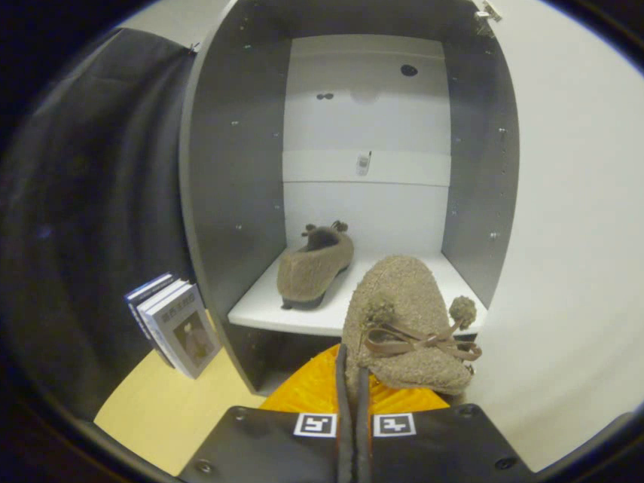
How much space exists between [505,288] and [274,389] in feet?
1.296

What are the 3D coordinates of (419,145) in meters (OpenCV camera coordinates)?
(0.188, -0.224, 0.430)

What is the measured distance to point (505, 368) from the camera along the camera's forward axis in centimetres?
17.6

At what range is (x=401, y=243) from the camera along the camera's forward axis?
0.506 m

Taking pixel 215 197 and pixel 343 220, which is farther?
pixel 343 220

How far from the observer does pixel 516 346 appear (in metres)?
0.168

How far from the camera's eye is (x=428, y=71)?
1.209ft

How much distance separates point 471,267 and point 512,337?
172 mm

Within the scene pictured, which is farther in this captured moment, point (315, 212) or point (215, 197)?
point (315, 212)

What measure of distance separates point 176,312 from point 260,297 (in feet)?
0.909

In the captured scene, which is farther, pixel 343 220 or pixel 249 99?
pixel 343 220

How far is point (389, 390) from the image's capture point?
0.089 metres

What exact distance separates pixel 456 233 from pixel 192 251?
0.420 metres

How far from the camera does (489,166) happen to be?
0.268 m

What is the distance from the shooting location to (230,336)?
0.938 feet

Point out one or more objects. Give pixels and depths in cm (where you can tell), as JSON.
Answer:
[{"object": "white shelf", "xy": [259, 313], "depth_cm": 29.0}, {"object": "cabinet door", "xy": [591, 218]}]

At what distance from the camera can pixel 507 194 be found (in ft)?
0.746

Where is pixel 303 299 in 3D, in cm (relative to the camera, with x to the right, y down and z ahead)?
(-2.3, 7.8, 28.3)
